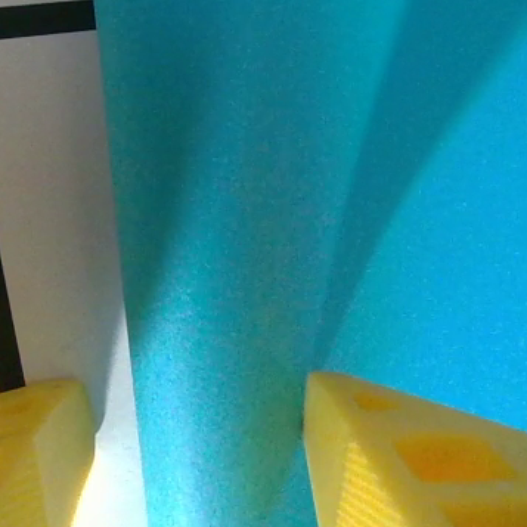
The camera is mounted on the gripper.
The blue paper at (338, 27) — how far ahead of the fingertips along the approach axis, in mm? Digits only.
21

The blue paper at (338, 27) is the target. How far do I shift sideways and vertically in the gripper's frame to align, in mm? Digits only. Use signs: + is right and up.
(22, 55)

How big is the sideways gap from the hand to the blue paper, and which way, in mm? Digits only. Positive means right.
22

